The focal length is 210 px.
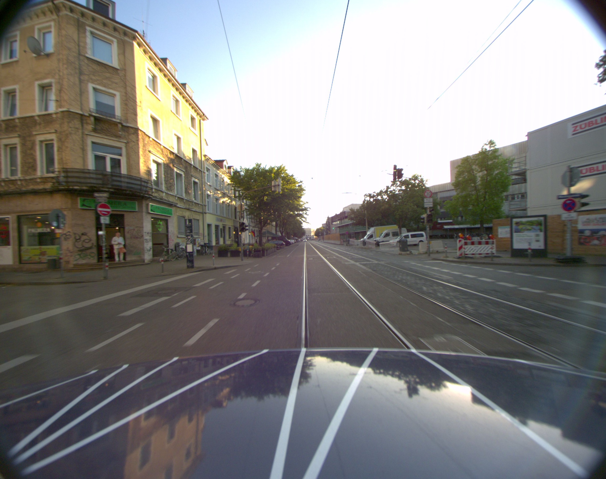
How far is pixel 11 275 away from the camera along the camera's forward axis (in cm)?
1177

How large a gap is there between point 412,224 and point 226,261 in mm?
41035

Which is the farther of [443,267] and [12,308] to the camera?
[443,267]

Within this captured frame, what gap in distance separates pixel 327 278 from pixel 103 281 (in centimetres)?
1033

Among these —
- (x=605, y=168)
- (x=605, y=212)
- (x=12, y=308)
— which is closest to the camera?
(x=12, y=308)

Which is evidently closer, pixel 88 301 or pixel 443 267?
pixel 88 301

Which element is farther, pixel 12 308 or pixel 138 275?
pixel 138 275

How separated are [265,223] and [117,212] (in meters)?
17.1

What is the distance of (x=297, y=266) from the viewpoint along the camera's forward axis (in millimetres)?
13014

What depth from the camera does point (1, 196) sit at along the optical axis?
11783 millimetres

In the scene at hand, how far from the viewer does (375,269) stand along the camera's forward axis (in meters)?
10.6

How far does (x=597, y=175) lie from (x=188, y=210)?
28834 millimetres

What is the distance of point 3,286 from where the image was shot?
9542 mm

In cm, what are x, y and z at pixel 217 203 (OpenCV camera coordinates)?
(-1076, -470, 2636)

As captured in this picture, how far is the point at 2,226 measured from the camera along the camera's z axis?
13.6 metres

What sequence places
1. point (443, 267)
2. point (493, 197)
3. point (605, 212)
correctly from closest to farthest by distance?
1. point (443, 267)
2. point (605, 212)
3. point (493, 197)

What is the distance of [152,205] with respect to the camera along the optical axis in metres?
14.6

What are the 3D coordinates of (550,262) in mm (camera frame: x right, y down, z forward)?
(12376, 1017, 10674)

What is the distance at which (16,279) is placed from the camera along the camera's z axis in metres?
10.6

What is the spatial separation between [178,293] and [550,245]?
21241 mm

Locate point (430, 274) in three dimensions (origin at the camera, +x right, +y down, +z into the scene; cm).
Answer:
(531, 136, 897)

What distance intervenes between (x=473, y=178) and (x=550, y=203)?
23083mm

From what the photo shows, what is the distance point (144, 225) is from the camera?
1380cm
